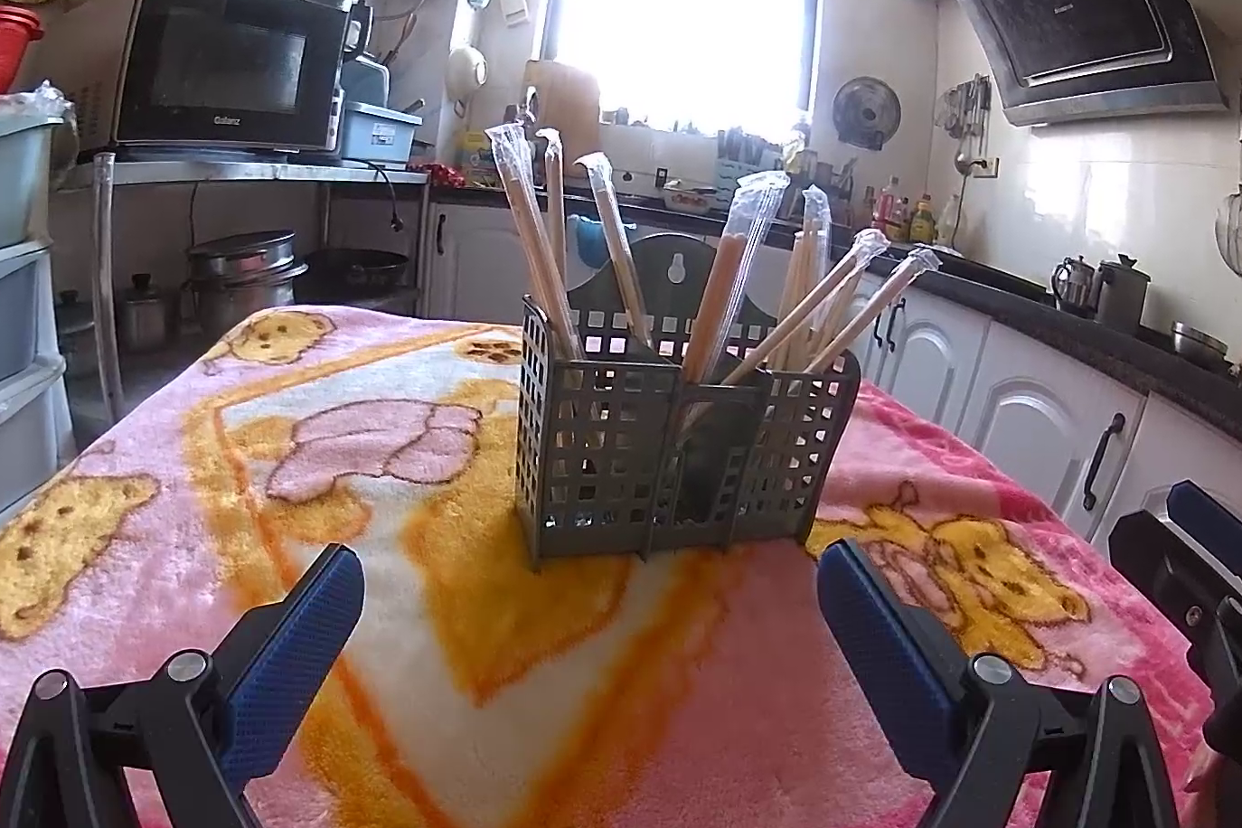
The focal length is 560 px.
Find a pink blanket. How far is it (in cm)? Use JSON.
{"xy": [600, 757], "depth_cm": 16.7}
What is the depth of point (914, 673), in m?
0.067
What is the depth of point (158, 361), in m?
0.777
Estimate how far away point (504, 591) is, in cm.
24.8
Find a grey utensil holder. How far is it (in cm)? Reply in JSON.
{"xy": [620, 459], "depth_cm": 26.2}
